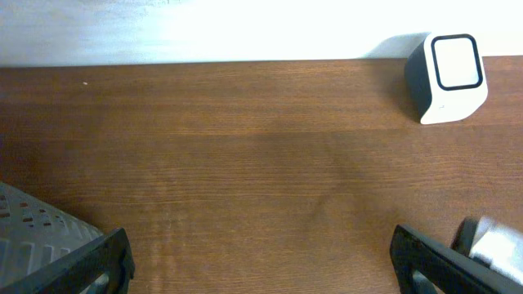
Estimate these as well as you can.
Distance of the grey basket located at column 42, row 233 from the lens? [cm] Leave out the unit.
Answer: 21.7
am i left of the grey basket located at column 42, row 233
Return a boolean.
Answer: false
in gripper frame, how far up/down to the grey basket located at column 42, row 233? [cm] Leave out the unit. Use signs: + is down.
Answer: 8.7
